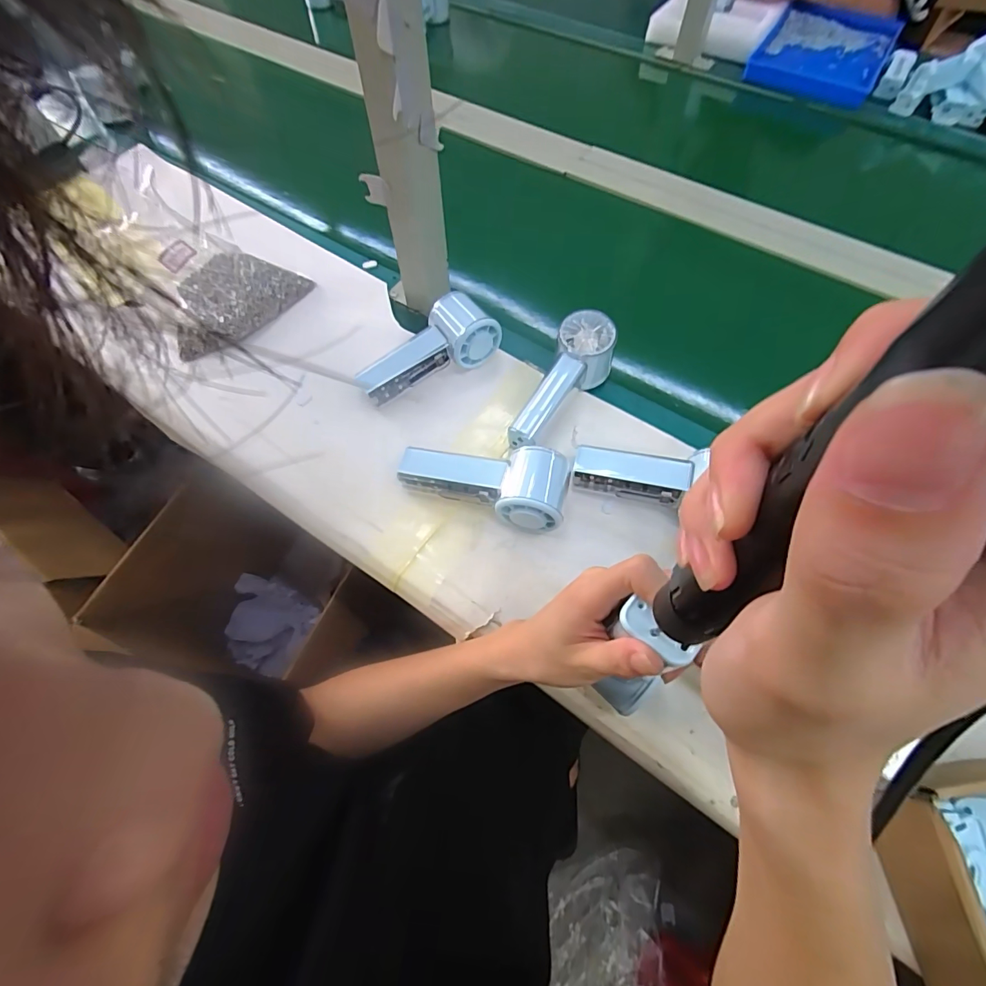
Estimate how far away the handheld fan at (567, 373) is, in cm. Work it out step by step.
Edge pixels: (599, 310), (532, 444)
Actual size ~ 14.8 cm
Apparent size = sqrt((599 - 532)**2 + (444 - 310)**2) = 150 px
Focal length ~ 460 px
Distance from the camera = focal length * actual size / apparent size = 460 * 14.8 / 150 = 45.4 cm
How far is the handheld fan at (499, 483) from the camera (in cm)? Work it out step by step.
Edge pixels: (399, 463), (565, 497)
Actual size ~ 14.8 cm
Apparent size = sqrt((565 - 399)**2 + (497 - 463)**2) = 169 px
Distance from the camera = focal length * actual size / apparent size = 460 * 14.8 / 169 = 40.3 cm
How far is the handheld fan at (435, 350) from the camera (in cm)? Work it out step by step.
Edge pixels: (376, 404), (479, 307)
Actual size ~ 14.4 cm
Apparent size = sqrt((479 - 376)**2 + (404 - 307)**2) = 141 px
Distance from the camera = focal length * actual size / apparent size = 460 * 14.4 / 141 = 47.0 cm
